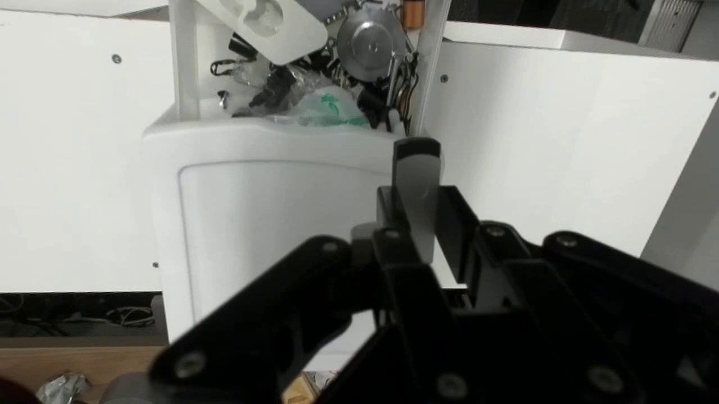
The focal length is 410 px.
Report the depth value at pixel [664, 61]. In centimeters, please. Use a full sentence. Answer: The camera sees pixel [664, 61] at a depth of 41.9 centimeters.
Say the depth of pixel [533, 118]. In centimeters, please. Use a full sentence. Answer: The camera is separated from pixel [533, 118] by 43.0 centimeters.
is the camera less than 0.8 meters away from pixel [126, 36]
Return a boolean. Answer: True
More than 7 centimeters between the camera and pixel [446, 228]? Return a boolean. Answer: True
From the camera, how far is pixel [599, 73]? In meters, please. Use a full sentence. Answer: Pixel [599, 73] is at a depth of 0.416 meters.
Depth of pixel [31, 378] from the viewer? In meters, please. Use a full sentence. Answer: The camera is separated from pixel [31, 378] by 0.622 meters.
